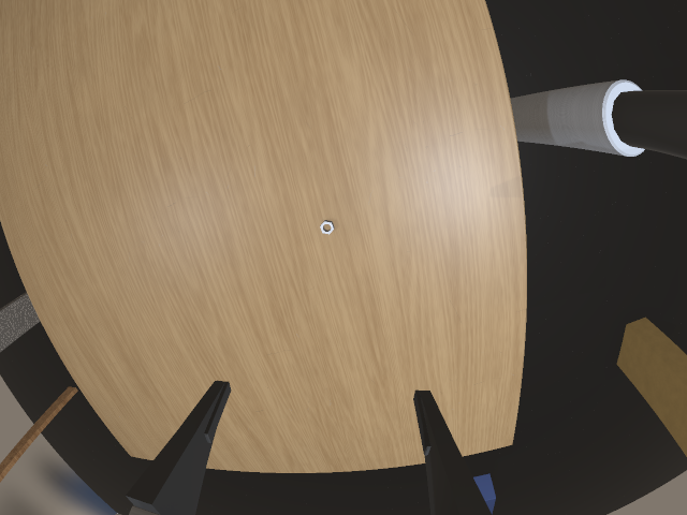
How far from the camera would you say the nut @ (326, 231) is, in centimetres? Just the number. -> 34.6
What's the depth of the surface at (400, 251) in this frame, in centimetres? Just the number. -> 35.3
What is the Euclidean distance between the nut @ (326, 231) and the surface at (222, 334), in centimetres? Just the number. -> 20.3
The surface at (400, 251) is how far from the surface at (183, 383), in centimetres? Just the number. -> 39.0
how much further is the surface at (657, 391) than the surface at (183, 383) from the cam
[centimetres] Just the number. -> 61.4
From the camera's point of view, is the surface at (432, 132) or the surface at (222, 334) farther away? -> surface at (222, 334)
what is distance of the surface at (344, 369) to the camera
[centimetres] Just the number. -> 41.6
